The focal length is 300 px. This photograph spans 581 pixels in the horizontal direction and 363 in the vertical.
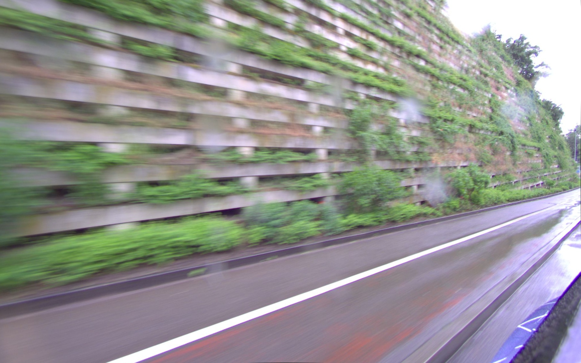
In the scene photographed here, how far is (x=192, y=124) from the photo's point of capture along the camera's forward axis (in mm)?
5556

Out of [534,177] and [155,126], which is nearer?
[155,126]

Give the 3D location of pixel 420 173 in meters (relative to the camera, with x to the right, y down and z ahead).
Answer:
(5.04, -0.18, 11.28)

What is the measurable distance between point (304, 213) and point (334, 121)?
3138 mm

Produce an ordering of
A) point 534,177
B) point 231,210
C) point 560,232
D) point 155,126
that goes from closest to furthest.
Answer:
point 155,126 < point 231,210 < point 560,232 < point 534,177

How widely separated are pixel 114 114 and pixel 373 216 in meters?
5.90

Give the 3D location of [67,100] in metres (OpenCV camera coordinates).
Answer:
(-3.23, -1.10, 4.43)

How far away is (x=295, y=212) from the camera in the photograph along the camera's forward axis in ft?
20.4

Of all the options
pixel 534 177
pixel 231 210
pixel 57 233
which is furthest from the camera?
pixel 534 177

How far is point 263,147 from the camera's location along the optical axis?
6.57 metres

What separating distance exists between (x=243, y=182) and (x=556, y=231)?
26.9ft

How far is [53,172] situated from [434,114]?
1292 cm

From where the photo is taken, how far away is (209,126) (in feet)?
18.6

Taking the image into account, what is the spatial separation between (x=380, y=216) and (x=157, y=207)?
5.18 metres

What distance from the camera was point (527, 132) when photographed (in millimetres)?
27084

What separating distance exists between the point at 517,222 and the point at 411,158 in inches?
141

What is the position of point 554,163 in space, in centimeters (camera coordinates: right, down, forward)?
(2726, -139, 3059)

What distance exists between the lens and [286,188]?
6636 millimetres

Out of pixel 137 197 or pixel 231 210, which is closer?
pixel 137 197

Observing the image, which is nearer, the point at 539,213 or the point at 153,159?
the point at 153,159

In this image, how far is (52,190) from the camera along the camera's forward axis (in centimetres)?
433

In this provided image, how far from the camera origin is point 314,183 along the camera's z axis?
7.18 meters

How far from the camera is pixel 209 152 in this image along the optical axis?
5.64 metres
